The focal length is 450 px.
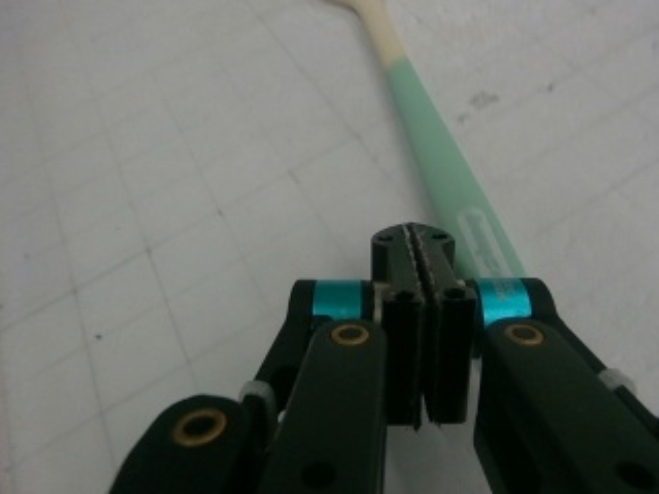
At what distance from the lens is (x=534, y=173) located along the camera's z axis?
0.398ft

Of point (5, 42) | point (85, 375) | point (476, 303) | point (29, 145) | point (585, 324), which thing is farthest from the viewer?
point (5, 42)

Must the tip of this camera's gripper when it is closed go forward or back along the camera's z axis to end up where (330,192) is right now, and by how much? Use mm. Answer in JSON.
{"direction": "forward", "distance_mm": 22}

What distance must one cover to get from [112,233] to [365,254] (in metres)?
0.080

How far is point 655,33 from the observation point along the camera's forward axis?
0.449ft

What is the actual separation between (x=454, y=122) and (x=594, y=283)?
63 mm

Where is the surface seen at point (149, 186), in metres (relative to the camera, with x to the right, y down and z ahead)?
(-0.058, -0.020, 0.149)

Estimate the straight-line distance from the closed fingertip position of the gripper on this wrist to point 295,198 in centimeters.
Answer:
4.1

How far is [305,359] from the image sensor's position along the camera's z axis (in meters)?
0.065

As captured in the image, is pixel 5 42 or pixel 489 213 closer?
pixel 489 213

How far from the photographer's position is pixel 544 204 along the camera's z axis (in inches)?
4.58

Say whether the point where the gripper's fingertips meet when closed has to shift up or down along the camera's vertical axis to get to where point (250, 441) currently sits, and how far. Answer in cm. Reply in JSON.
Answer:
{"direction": "down", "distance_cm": 1.7}

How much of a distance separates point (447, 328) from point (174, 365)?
0.075 metres

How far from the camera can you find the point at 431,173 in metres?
0.129

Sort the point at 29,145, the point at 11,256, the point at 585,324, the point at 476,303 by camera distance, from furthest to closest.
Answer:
the point at 29,145 → the point at 11,256 → the point at 585,324 → the point at 476,303

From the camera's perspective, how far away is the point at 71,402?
0.388 feet

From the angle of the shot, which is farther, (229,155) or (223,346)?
(229,155)

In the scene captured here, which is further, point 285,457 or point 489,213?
point 489,213

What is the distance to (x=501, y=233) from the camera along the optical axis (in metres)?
0.115

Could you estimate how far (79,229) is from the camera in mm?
146

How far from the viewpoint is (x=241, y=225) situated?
134 mm

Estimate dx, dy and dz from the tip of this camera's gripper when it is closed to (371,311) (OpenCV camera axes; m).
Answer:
(-0.009, 0.005, -0.031)

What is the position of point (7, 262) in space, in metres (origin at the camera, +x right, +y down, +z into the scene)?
(-0.100, 0.005, 0.146)

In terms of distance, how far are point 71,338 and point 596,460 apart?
0.129 meters

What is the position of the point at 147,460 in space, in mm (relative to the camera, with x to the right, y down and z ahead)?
(-20, 24, 52)

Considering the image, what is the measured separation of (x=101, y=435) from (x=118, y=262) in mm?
48

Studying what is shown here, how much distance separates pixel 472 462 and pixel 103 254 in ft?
0.384
